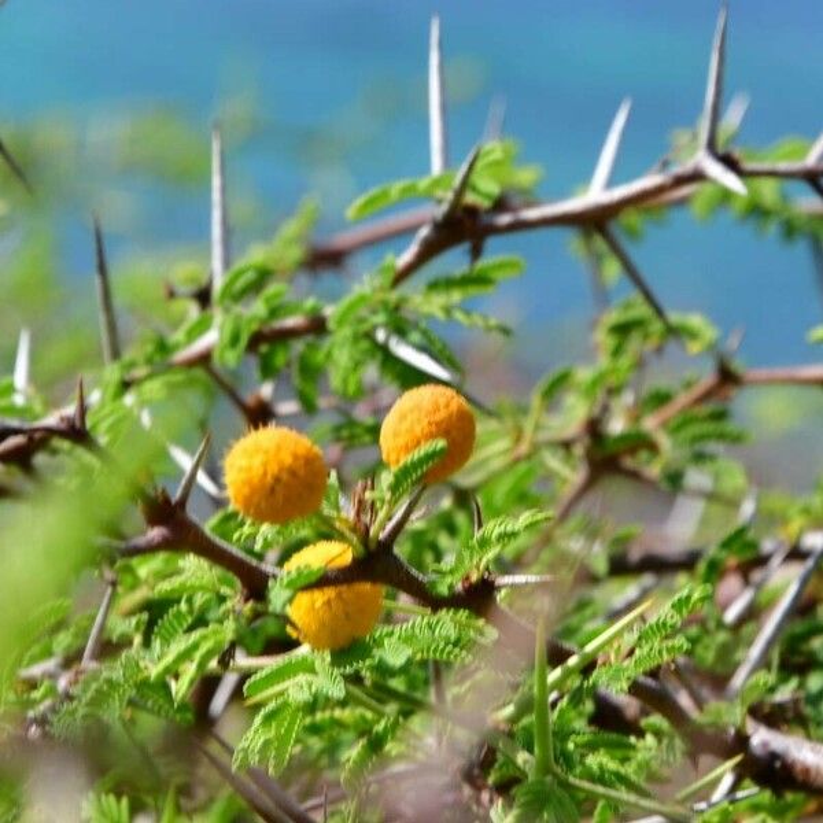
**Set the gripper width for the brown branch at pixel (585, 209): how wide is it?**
Around 0.4 centimeters, I'd say.

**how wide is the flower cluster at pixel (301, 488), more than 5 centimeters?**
no

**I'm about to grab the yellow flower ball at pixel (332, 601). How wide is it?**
1.1 centimeters

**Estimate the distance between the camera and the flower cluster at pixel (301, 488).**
Roughly 21.0 centimeters from the viewpoint.

